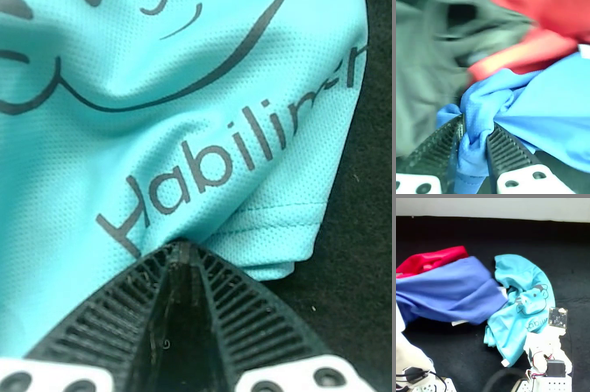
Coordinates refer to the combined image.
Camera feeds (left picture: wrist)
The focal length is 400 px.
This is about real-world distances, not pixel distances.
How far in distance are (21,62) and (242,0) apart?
0.074 meters

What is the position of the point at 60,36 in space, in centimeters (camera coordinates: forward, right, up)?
(11.9, -4.0, 4.8)

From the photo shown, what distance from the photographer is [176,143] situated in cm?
13.1

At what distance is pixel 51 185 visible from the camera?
0.132m

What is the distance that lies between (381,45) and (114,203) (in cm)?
11.0

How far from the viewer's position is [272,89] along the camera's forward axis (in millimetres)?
124

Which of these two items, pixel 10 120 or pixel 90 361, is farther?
pixel 10 120

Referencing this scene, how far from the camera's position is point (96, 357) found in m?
0.082

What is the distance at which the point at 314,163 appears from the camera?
128 mm

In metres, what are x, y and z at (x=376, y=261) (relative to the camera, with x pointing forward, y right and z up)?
(0.136, 0.061, -0.022)

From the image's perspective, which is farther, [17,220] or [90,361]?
[17,220]

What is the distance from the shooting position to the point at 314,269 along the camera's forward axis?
139mm

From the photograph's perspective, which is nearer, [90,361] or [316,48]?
[90,361]

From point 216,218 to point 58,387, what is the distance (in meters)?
0.066

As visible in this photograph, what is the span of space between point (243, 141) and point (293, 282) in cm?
5.4

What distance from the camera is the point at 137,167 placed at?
0.131 metres

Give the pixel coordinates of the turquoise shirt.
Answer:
(99, 158)

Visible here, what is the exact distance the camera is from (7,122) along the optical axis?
0.119 metres
